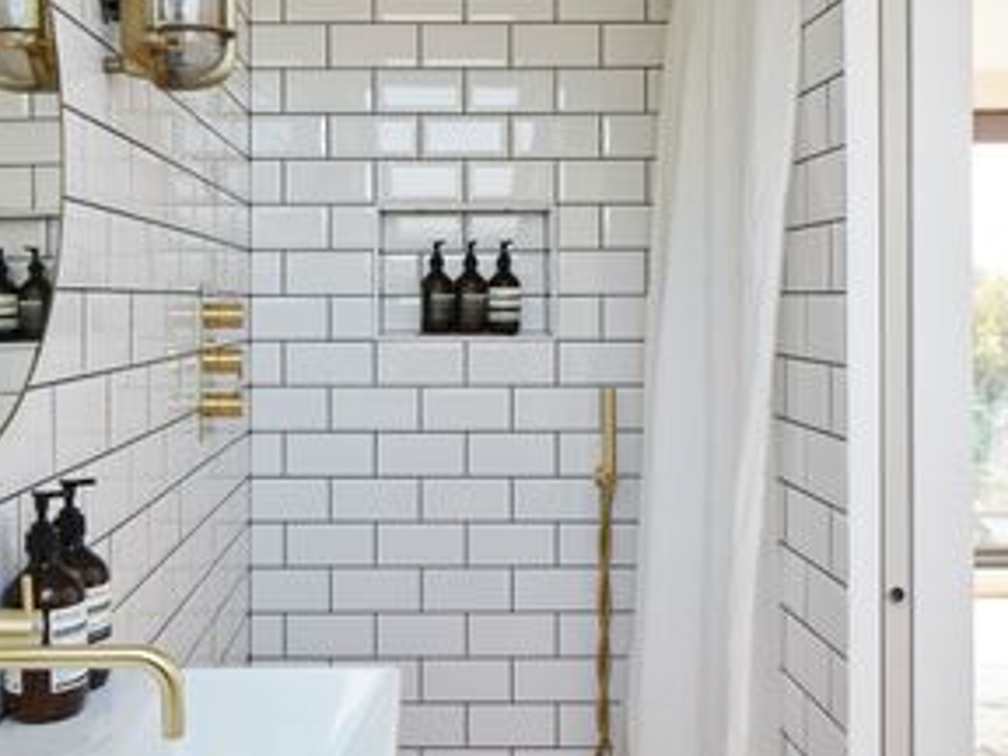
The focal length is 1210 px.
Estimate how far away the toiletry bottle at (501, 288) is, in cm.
289.6
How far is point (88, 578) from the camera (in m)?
1.376
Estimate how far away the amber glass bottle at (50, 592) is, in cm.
129.7
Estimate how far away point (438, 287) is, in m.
2.908
